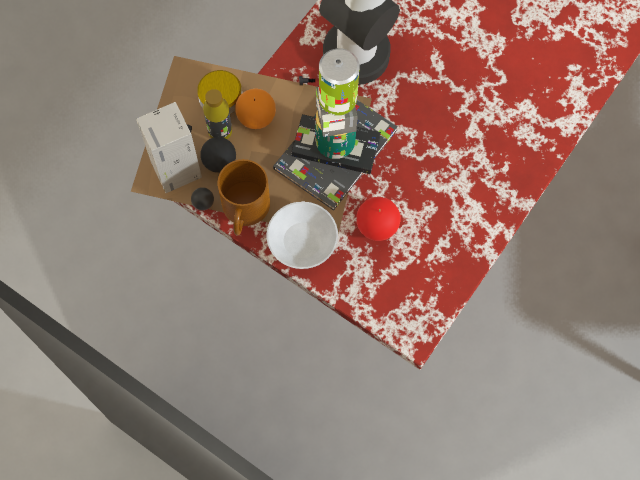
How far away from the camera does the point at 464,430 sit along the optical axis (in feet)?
8.963

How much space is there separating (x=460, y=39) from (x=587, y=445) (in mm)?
1127

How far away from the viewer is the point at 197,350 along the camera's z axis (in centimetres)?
279.7

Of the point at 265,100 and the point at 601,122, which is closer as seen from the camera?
the point at 265,100

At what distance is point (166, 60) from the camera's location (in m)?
3.076

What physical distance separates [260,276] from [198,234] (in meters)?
0.203

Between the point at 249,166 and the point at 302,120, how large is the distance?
0.508 feet

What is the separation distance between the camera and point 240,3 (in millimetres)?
3139

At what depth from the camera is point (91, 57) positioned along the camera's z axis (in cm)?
307.8

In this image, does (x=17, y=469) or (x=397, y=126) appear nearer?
(x=397, y=126)

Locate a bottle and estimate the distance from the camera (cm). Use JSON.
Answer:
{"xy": [217, 115], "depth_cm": 199.7}

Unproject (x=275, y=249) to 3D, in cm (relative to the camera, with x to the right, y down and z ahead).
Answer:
(-8.1, 1.7, 200.1)

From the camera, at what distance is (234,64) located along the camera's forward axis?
3.073 meters

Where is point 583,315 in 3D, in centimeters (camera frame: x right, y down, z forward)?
(68.0, 19.5, 283.3)

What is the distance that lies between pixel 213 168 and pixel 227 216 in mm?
92

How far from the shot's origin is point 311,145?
2.055 meters

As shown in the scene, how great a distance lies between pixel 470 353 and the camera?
9.179ft

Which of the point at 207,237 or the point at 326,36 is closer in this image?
the point at 326,36
